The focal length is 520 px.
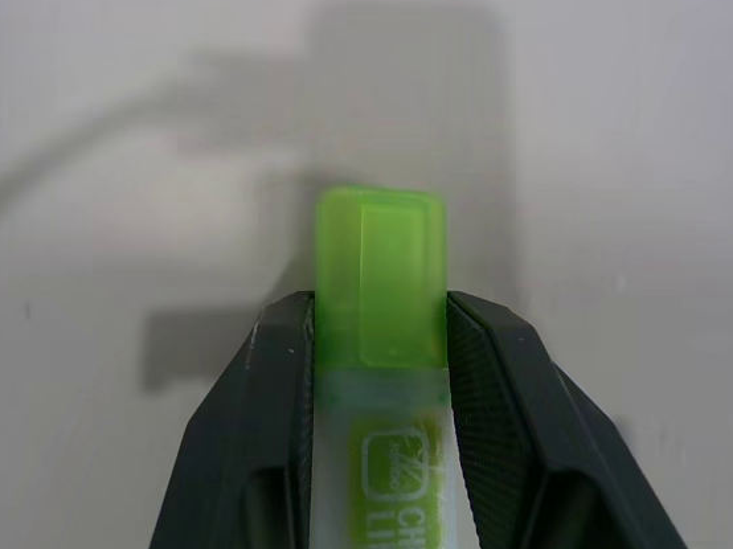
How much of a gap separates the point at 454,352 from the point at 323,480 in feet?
0.10

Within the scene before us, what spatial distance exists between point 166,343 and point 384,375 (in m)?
0.04

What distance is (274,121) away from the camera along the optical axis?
0.344 ft

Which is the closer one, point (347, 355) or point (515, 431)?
point (515, 431)

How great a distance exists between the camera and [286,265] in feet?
0.32

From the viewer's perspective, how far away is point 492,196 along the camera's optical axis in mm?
108

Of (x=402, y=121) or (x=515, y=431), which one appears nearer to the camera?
(x=515, y=431)

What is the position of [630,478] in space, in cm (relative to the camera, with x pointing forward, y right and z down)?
(6.3, 3.1, 2.4)

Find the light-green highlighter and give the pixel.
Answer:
(383,281)

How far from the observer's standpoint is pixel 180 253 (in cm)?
10.0

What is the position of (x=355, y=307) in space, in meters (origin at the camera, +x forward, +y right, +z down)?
(0.095, -0.002, 0.006)

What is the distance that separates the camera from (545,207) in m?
0.11

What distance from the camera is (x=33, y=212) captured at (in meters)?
0.10

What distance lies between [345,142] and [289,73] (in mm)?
19

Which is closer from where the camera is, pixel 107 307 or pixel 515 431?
pixel 515 431

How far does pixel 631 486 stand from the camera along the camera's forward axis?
62mm

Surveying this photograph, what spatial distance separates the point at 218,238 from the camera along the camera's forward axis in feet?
0.33
